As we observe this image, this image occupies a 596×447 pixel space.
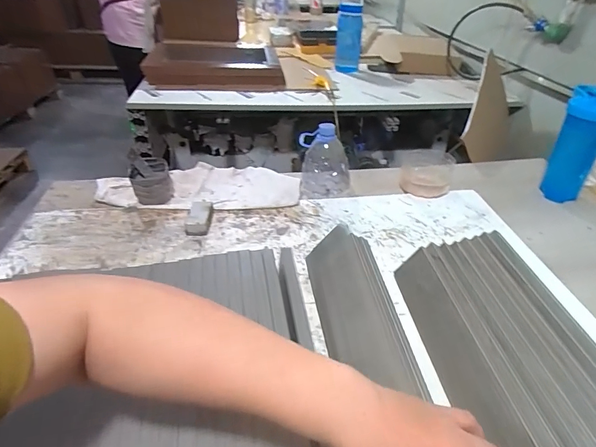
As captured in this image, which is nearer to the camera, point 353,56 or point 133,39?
point 353,56

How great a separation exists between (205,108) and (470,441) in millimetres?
1238

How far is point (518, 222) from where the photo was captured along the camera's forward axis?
2.263ft

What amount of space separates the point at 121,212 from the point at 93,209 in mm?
50

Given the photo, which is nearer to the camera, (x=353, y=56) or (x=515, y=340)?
(x=515, y=340)

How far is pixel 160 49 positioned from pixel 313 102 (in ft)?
3.19

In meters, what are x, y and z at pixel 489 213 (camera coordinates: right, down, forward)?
(0.372, -0.021, 0.711)

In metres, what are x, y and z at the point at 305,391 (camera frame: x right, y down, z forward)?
(0.006, 0.110, 0.259)

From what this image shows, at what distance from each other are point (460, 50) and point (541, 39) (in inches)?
16.10

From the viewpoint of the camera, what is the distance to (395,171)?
85.3 cm

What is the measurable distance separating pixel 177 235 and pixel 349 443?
477 millimetres

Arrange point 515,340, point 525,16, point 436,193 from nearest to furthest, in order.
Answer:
point 515,340
point 436,193
point 525,16

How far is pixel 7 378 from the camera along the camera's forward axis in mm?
218

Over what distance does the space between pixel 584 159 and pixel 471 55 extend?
1053mm

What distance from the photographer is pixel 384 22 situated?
2.44 metres

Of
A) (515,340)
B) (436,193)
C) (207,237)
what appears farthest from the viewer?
(436,193)

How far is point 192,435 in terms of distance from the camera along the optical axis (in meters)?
0.33

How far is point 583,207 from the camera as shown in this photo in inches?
29.38

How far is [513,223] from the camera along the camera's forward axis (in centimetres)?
68.7

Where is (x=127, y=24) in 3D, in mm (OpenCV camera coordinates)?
(-1026, -1208, 2334)

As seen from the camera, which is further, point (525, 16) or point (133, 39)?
point (133, 39)

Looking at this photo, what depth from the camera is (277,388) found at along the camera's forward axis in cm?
26.0

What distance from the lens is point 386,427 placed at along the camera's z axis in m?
0.26
